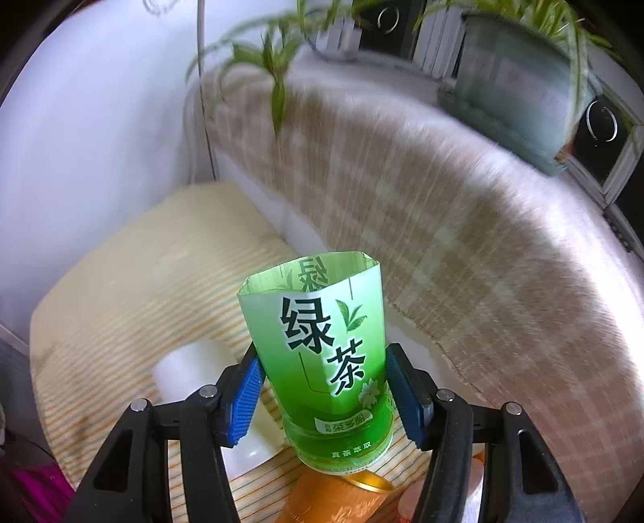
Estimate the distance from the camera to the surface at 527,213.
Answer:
8.3 centimeters
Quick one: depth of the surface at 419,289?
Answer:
16.8 centimeters
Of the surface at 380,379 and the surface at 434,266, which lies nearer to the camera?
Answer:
the surface at 380,379
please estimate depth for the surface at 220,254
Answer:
27.1 centimeters
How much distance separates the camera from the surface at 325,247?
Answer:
24.4 centimeters
